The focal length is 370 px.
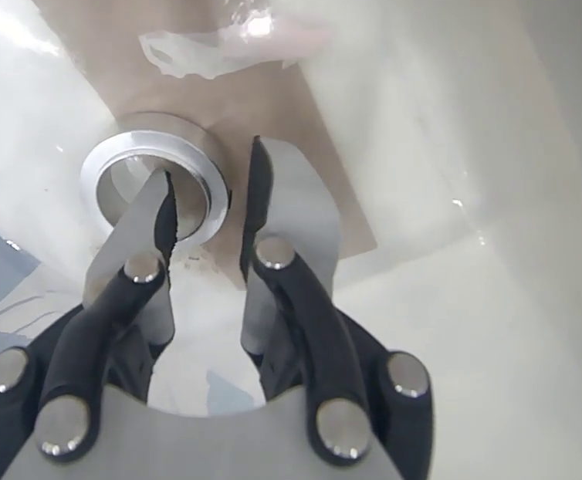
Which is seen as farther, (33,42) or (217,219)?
(217,219)

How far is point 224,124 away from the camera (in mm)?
112

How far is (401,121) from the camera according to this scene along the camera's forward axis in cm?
11.9

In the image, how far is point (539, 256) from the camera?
0.169m

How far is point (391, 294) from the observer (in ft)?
0.580

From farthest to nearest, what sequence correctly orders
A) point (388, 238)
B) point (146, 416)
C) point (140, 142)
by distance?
point (388, 238), point (140, 142), point (146, 416)

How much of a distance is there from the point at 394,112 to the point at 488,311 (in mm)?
117

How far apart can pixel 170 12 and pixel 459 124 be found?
9.4 centimetres

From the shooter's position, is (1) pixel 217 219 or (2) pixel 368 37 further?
(1) pixel 217 219

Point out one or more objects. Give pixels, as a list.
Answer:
- small silver metal ring [103,163]

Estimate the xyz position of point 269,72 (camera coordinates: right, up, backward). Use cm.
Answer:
(-0.5, 4.8, -10.2)

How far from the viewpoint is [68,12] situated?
8.3 cm

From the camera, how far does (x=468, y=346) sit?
0.691 feet

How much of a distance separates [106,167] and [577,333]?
0.763 ft

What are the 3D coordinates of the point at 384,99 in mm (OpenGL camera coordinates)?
(28, 42, -113)

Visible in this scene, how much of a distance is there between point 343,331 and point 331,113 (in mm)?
66

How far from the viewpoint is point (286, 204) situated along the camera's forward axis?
10.1 centimetres

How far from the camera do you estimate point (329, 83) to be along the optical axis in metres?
0.108
